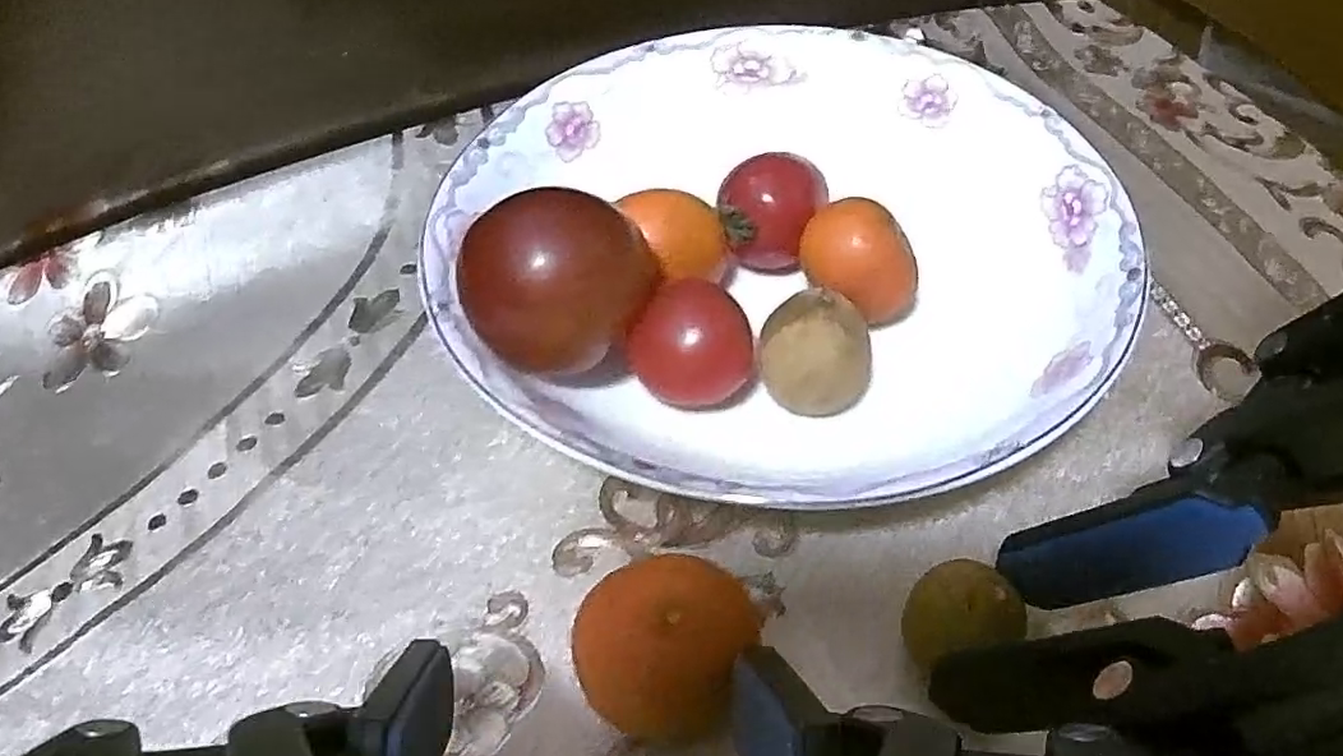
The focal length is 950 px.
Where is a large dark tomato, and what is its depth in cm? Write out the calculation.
Pixel: (557, 275)
Edges: (485, 343), (617, 210)
Size in pixels = sqrt((617 - 485)^2 + (343 - 210)^2) = 187 px
True size: about 4.1 cm
Depth = focal length * true size / size in pixels = 950 * 4.1 / 187 = 20.8 cm
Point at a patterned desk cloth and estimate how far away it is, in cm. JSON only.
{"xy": [174, 471], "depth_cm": 23.2}
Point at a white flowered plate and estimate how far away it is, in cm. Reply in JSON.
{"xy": [1025, 235], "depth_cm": 23.4}
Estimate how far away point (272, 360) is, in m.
0.255
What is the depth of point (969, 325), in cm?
22.6
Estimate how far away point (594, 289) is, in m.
0.198
